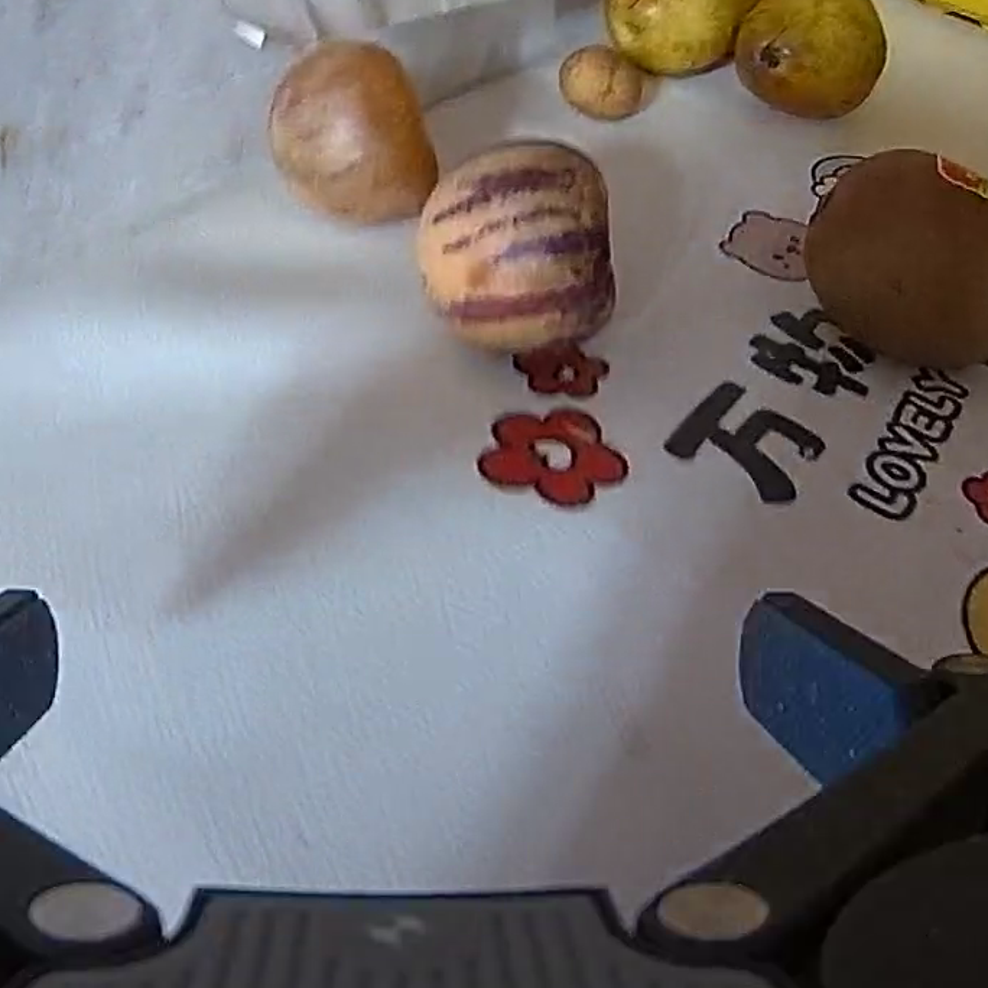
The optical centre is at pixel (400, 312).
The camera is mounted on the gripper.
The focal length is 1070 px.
Q: Give the position of the kiwi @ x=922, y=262 in the camera frame (x right, y up, z backward), in mm.
A: (125, 18, -233)
